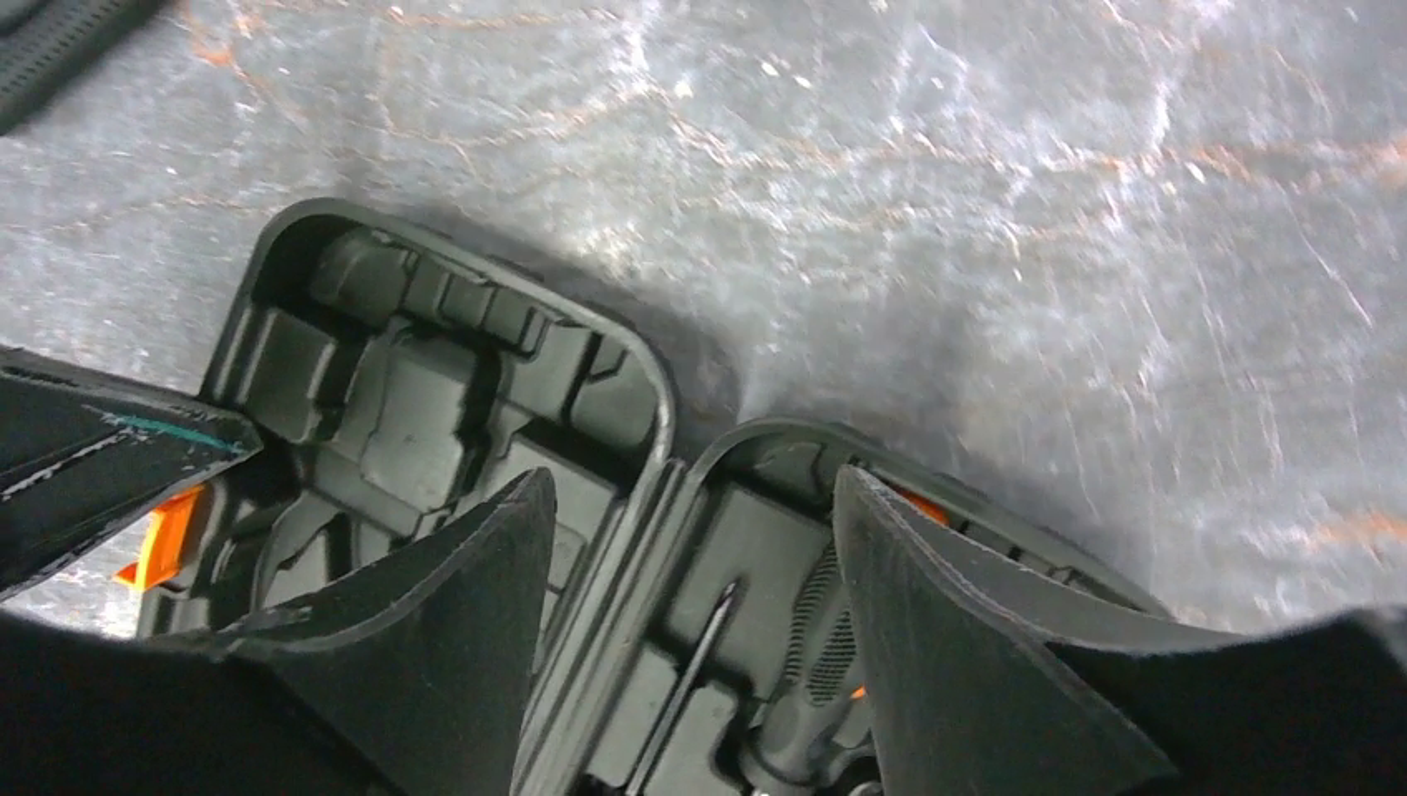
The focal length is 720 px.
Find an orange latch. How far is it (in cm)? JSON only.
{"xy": [153, 571], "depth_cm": 23.1}
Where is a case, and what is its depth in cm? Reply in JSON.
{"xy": [427, 380], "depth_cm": 21.5}
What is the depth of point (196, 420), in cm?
21.6
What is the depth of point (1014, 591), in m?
0.08
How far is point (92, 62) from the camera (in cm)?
25.4
